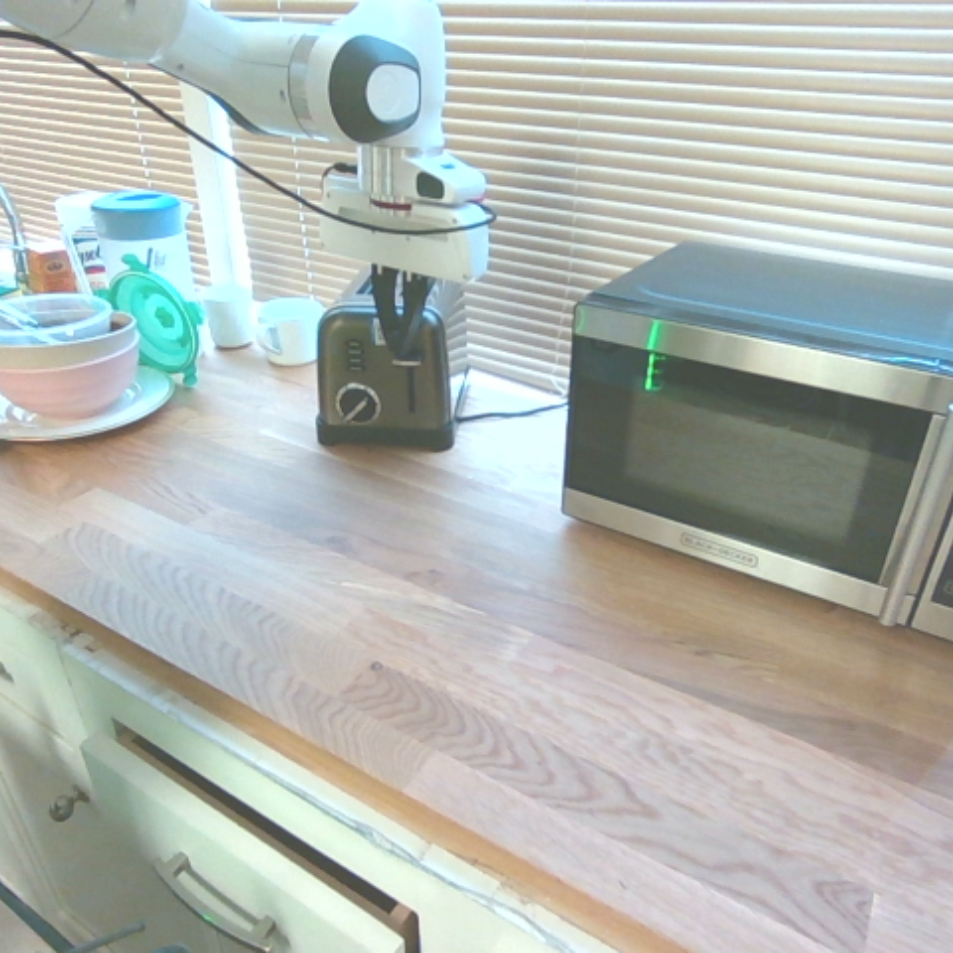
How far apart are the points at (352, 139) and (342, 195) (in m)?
0.15
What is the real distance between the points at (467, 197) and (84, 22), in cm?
36.4
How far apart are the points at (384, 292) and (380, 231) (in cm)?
6.7
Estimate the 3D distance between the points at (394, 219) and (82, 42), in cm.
36.1
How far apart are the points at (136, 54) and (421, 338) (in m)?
0.42
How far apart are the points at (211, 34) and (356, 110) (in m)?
0.13
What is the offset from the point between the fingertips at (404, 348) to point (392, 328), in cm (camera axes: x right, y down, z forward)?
-1.2, -2.0, -1.1
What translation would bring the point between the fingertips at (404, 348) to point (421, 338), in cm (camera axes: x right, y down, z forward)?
2.1, -0.9, -1.3
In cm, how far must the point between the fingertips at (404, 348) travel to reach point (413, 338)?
3.1
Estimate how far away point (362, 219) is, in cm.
83.0
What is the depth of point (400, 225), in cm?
80.8
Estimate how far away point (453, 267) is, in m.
0.79
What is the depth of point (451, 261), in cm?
79.0
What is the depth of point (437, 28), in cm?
71.7
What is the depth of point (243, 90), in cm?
69.1
